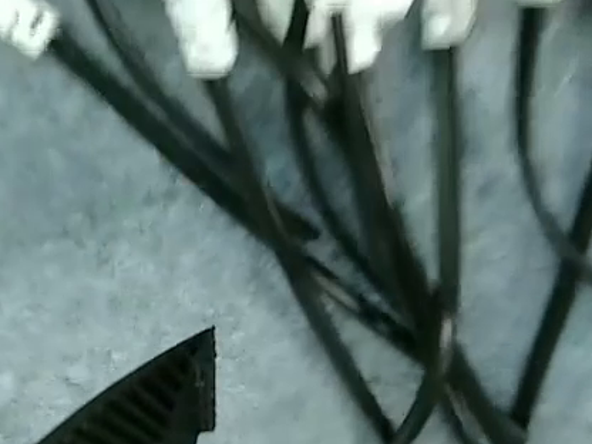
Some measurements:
What depth would a depth sensor at the camera report for pixel [447, 63] in millimetres? Roughly is fine.

137

Which one is more in the foreground, pixel [421, 414] or pixel [312, 117]?

pixel [312, 117]

What's the range from the camera to pixel [470, 333] in millimetres? Roughly is fine.

164

distance from camera to pixel [269, 137] in millimetres? Roughly is fine.

143

Please compute the straight-line distance between pixel [421, 414] and pixel [241, 32]. (Unit: millimetres) Roughly is fine.

104

